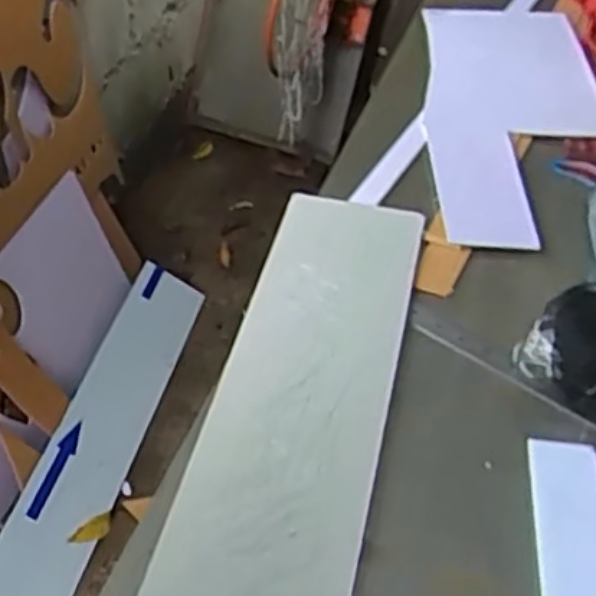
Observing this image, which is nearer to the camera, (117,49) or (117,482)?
(117,482)

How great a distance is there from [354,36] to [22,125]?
3.420 ft

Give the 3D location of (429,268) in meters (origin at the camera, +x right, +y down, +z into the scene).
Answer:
(0.126, -0.027, 0.859)

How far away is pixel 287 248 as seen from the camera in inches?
33.91

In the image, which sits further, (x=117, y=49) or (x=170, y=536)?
(x=117, y=49)

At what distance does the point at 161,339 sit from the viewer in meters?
1.809

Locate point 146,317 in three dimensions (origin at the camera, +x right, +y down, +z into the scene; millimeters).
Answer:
(-325, 43, 1814)

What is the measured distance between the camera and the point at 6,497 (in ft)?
4.767

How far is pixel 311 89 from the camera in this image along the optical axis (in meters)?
2.284

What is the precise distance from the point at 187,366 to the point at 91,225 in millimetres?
349

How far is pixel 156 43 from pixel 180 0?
126mm

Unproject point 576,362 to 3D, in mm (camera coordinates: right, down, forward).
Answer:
(233, 56, 749)

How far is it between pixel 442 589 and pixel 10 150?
124.0 cm

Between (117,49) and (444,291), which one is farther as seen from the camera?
(117,49)

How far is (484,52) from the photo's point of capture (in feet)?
4.327

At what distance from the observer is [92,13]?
1759 mm

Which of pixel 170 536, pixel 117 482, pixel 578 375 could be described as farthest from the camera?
pixel 117 482

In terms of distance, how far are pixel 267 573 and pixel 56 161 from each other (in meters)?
1.276

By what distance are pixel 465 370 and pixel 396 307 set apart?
0.294 ft

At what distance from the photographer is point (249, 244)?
6.823ft

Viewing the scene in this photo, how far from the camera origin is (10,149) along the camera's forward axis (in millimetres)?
1550

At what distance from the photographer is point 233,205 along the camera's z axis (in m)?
2.191

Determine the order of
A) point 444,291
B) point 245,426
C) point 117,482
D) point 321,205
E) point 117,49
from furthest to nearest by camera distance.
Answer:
point 117,49 → point 117,482 → point 321,205 → point 444,291 → point 245,426
